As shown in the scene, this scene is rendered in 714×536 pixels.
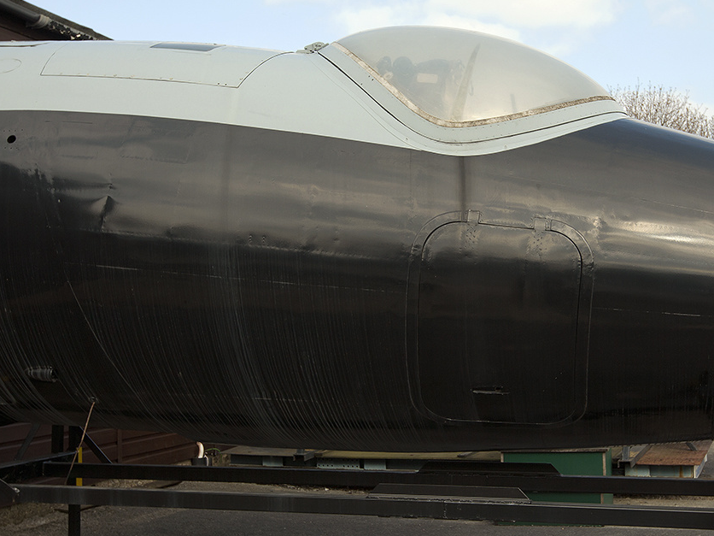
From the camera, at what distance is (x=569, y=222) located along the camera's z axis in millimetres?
3862

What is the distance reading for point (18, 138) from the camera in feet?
15.2

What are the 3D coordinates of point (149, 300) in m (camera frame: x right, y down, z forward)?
(-0.99, 0.16, 4.37)

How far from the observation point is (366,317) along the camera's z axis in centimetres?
405

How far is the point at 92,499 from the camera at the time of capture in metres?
5.00

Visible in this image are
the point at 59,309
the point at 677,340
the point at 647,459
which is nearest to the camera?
the point at 677,340

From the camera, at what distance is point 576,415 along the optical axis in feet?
13.0

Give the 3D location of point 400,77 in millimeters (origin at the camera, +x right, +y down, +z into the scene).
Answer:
(216, -931, 4354)

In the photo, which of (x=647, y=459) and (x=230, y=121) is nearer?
(x=230, y=121)

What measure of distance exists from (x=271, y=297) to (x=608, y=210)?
63.2 inches

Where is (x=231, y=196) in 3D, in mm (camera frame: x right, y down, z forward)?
(-579, -335, 4236)

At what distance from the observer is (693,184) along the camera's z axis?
390 cm

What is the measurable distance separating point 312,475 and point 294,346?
137cm

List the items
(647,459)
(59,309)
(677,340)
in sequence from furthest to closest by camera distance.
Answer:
(647,459), (59,309), (677,340)

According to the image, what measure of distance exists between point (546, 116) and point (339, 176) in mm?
1022

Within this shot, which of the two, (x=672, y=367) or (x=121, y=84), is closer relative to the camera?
(x=672, y=367)

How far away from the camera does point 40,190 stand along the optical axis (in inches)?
179

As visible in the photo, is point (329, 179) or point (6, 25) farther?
point (6, 25)

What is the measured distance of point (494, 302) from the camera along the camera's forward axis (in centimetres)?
385

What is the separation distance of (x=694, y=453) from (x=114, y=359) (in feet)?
19.0

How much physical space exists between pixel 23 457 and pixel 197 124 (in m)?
4.04

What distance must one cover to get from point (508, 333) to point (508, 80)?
4.14ft

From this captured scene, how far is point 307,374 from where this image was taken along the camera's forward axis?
168 inches
